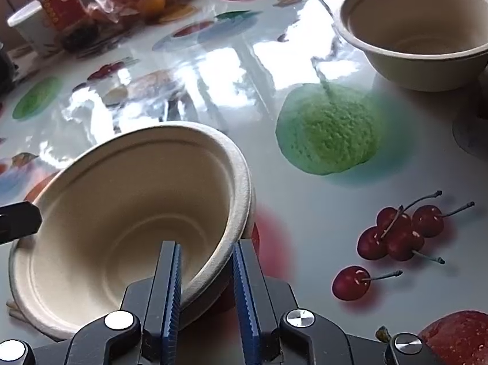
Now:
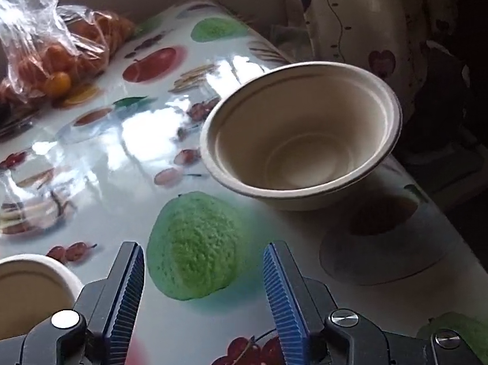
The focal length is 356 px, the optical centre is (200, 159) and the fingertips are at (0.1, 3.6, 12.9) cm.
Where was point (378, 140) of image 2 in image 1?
out of view
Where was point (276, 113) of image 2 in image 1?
[395, 12]
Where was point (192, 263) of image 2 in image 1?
[327, 141]
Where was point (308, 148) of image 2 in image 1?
[425, 44]
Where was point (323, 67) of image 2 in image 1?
out of view
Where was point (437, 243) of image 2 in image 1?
out of view
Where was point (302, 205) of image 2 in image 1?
[432, 83]
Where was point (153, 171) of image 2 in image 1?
[268, 71]
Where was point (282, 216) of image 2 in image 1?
[411, 97]
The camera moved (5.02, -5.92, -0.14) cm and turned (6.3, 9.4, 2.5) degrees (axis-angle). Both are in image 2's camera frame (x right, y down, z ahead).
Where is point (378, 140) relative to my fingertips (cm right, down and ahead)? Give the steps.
Match in image 1: out of view, so can't triangulate
Depth ≈ 20.1 cm
Right of the camera ≈ 11.1 cm
Down from the camera ≈ -1.2 cm
From the fingertips = (right, down, depth) - fingertips = (11.1, -1.2, 20.1) - (0.1, 3.6, 12.9) = (11.0, -4.8, 7.2) cm
If I closed now, would that point be between the fingertips? no
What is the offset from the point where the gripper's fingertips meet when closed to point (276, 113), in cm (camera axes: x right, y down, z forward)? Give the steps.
Match in image 1: (395, 12)
Lens distortion: too large to triangulate
Depth ≈ 26.9 cm
Right of the camera ≈ 5.9 cm
Down from the camera ≈ -3.5 cm
From the fingertips = (right, down, depth) - fingertips = (5.9, -3.5, 26.9) - (0.1, 3.6, 12.9) = (5.8, -7.1, 14.0) cm
If I closed now, would that point be between the fingertips? no
